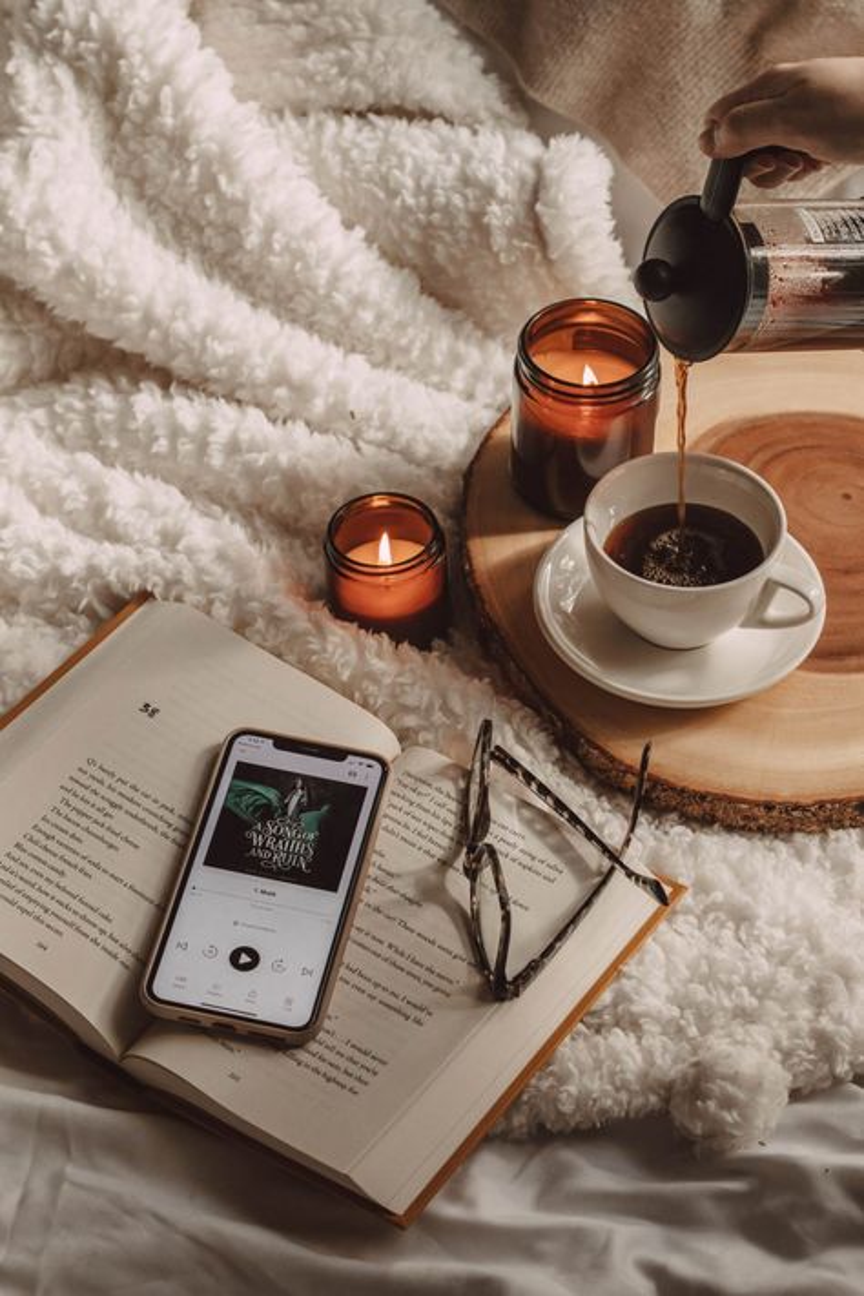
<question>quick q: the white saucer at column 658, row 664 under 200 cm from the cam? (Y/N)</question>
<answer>Y</answer>
